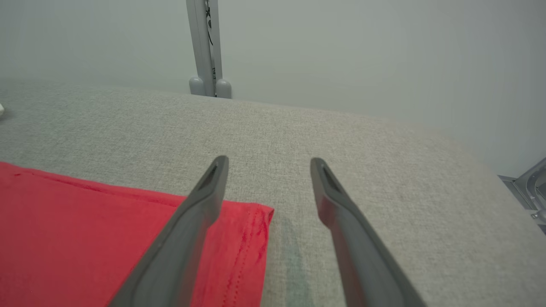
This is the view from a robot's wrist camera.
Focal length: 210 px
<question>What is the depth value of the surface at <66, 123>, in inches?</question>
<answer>7.8 in</answer>
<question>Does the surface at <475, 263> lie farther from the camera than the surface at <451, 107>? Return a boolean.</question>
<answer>false</answer>
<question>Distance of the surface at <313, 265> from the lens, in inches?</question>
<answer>5.0 in</answer>
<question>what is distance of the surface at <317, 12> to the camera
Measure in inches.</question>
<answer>16.3 in</answer>
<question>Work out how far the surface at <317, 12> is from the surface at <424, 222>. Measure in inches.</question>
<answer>16.7 in</answer>
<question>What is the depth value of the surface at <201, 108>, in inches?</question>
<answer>9.5 in</answer>
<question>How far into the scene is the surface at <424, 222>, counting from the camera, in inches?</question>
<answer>6.3 in</answer>
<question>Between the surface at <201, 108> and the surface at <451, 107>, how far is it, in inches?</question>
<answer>24.4 in</answer>
